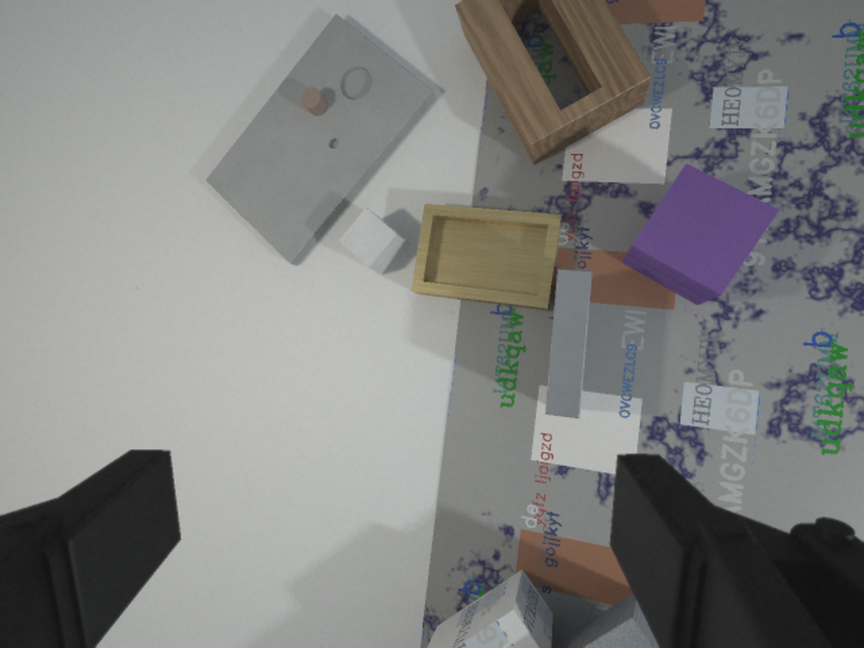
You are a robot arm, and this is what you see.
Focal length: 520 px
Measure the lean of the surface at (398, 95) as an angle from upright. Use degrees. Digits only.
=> 90
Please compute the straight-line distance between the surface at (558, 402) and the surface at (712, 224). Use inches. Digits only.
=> 5.0
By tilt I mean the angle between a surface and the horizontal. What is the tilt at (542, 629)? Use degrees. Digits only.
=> 90
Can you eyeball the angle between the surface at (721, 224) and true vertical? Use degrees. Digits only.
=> 90
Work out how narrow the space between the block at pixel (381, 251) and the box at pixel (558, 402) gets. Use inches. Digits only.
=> 4.3
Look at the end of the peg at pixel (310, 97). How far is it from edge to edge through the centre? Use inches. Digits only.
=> 0.6
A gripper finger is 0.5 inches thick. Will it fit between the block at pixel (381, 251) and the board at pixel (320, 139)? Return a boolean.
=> true
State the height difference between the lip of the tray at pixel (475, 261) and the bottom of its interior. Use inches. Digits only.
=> 0.4
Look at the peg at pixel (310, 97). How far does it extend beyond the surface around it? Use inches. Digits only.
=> 0.5
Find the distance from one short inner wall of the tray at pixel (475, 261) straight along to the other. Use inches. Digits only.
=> 3.1
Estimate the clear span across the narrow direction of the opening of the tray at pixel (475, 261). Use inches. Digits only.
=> 1.8
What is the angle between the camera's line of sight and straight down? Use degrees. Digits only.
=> 15
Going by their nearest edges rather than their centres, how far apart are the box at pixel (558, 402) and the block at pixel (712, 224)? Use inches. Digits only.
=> 1.0
